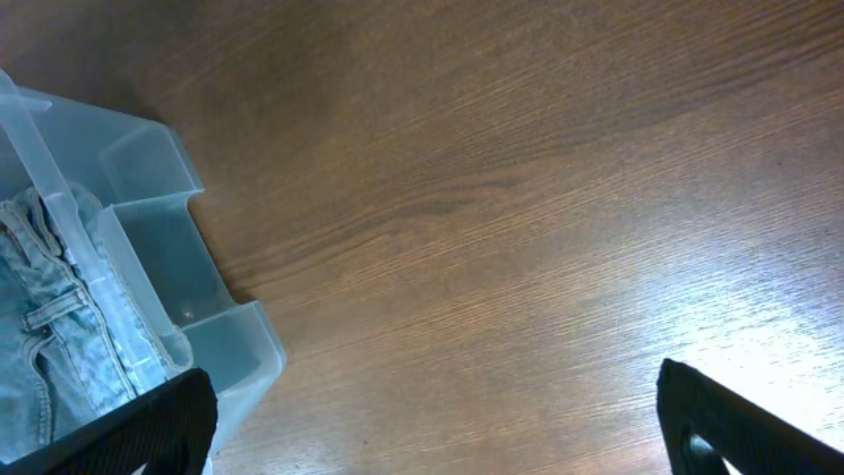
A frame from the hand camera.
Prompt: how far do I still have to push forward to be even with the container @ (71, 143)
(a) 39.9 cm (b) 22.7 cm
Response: (b) 22.7 cm

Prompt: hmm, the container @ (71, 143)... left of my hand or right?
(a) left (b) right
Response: (a) left

